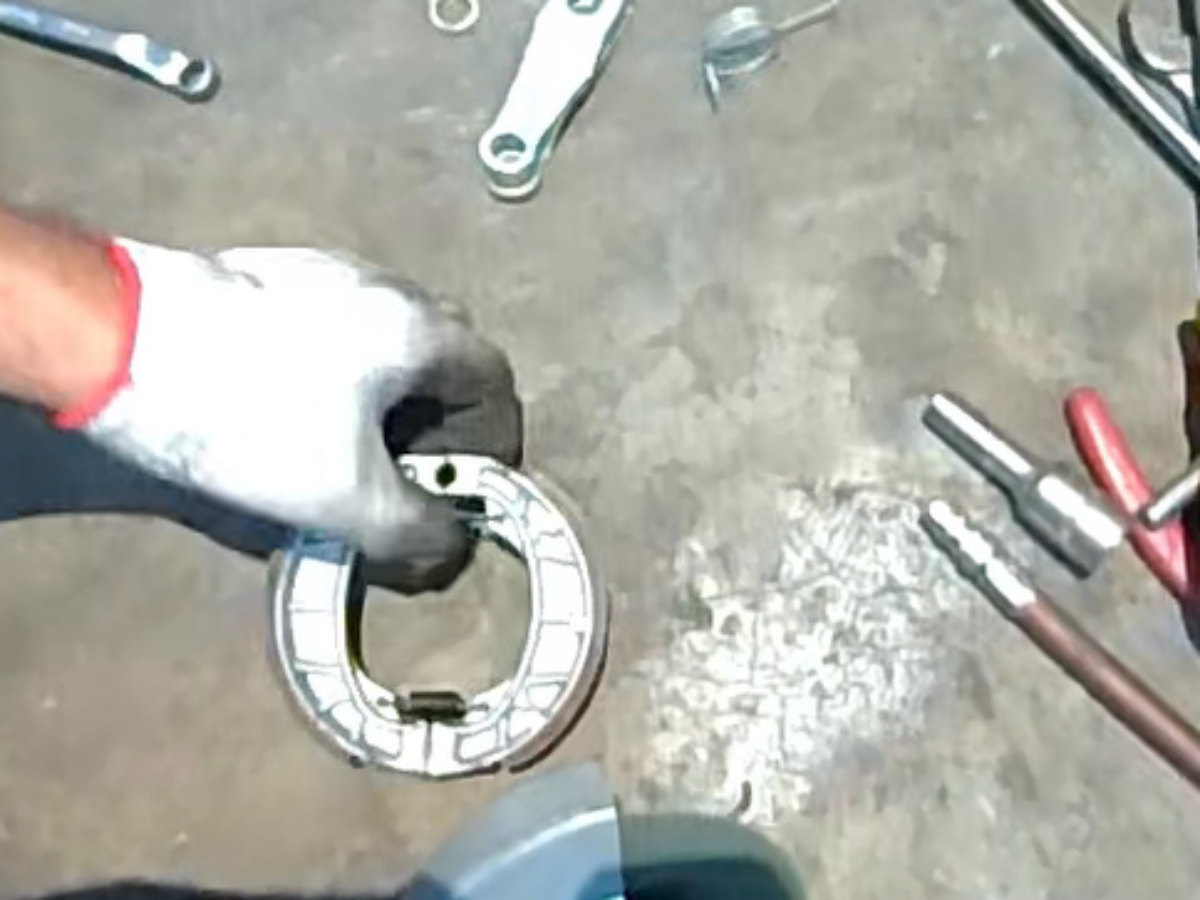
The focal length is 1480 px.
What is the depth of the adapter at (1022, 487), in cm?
48.4
